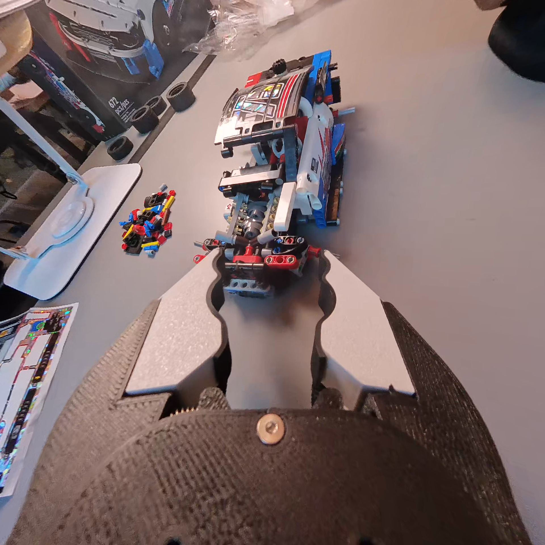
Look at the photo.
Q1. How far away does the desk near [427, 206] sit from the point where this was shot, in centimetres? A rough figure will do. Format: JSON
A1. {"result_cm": 17}

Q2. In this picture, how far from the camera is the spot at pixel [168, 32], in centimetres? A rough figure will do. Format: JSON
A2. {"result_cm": 43}

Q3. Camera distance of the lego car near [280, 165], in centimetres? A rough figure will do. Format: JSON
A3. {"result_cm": 17}

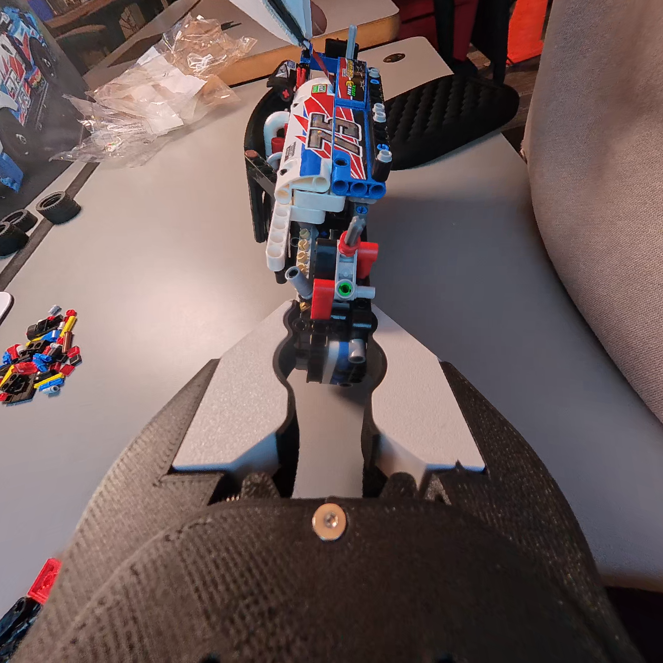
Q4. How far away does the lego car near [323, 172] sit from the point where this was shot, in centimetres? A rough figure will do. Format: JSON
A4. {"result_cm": 11}

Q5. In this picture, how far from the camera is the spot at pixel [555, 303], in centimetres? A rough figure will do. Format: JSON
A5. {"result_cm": 19}

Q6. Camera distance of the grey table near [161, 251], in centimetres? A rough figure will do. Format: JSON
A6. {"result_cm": 31}

